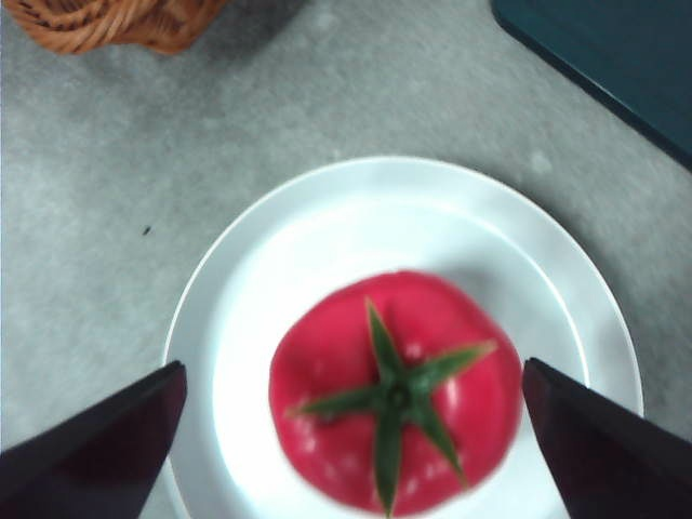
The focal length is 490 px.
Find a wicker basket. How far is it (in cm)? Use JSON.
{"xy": [108, 22], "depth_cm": 19.7}
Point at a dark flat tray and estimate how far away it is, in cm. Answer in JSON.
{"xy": [606, 53], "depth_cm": 20.0}
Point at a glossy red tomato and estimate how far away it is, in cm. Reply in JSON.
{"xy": [394, 389], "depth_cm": 13.9}
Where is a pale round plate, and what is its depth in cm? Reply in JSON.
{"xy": [324, 237], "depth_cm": 21.7}
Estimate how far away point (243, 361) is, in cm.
21.7
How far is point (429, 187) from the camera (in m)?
0.20
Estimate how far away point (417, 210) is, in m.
0.21
